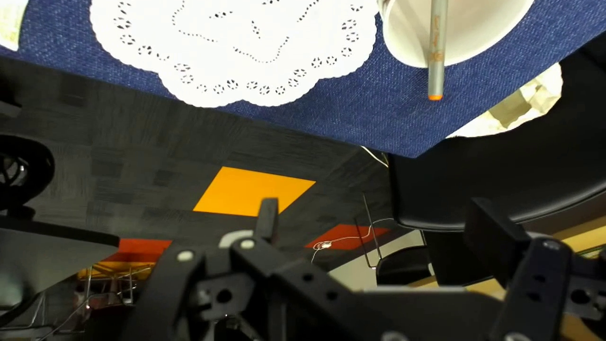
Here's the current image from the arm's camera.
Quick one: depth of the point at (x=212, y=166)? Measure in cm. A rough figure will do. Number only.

187

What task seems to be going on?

Possibly moving a pen-like object

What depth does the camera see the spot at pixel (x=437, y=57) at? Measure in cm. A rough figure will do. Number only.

23

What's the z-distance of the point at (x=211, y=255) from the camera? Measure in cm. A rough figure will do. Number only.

12

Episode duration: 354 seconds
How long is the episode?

The episode lasts 354 seconds.

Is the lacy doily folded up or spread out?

The part of the doily in view is spread out flat.

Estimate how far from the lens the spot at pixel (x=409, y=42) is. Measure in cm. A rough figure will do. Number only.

23

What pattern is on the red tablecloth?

The cloth is blue and looks plain

